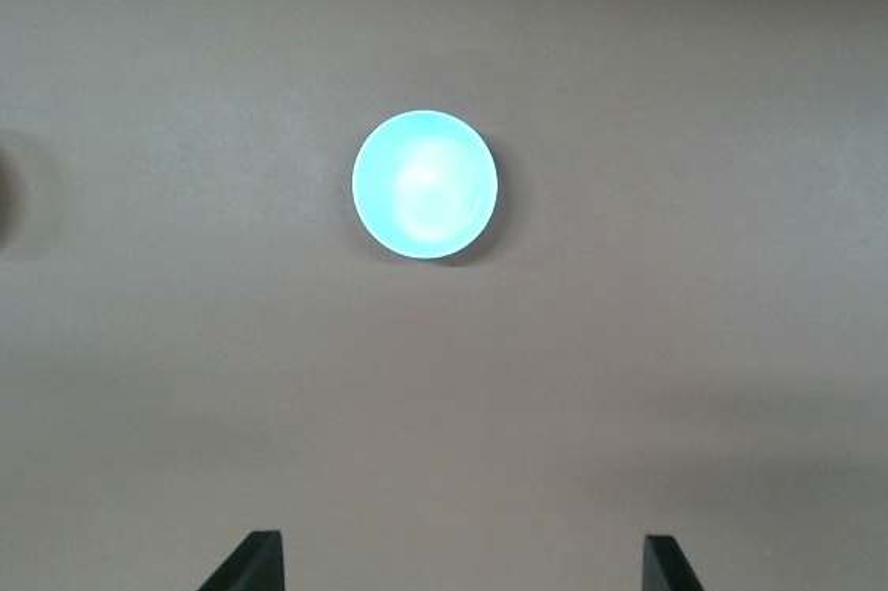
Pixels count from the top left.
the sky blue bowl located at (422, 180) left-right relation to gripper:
Left
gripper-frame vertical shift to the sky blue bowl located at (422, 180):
0.14 m up
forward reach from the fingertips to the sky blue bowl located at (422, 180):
0.39 m
